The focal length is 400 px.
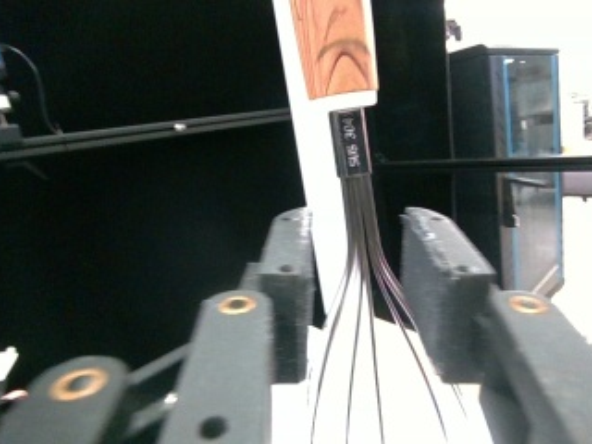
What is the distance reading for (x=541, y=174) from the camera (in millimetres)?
1526

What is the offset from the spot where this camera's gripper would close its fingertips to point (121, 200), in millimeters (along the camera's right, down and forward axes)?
(-481, -63, 998)

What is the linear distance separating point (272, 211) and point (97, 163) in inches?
21.16

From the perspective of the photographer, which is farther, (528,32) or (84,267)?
(528,32)

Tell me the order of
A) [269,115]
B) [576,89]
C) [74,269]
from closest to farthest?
[74,269] → [269,115] → [576,89]

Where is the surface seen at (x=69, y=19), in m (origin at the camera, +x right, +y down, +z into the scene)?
(-0.533, -0.479, 0.987)

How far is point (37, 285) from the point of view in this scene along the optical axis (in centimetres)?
103.8

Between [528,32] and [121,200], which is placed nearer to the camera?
[121,200]

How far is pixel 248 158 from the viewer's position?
129.2 cm

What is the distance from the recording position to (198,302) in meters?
1.264

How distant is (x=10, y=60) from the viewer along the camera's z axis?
3.072 feet

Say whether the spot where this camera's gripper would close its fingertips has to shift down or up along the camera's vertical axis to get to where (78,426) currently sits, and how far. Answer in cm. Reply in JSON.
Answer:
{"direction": "down", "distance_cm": 1.9}

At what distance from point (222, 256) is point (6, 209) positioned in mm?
554

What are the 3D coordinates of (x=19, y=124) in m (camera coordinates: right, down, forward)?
(-0.627, -0.221, 0.959)

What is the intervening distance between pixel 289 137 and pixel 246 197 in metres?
0.252

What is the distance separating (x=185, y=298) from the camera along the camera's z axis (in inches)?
48.75

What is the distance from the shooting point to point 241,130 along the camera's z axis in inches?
49.89

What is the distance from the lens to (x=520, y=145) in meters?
1.438

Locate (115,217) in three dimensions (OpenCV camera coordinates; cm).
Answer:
(-47.7, -1.2, 110.8)

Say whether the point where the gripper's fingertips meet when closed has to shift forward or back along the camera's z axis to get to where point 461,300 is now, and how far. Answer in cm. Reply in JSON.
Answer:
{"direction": "back", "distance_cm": 3.9}

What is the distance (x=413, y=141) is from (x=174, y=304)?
3.037 ft

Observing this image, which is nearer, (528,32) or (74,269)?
(74,269)

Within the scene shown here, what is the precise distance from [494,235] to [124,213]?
121.6 cm

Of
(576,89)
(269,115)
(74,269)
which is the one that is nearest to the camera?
(74,269)

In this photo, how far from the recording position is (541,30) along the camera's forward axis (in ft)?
11.866

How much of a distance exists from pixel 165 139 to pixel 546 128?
1460mm

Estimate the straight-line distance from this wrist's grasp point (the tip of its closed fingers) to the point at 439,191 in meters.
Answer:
1.345
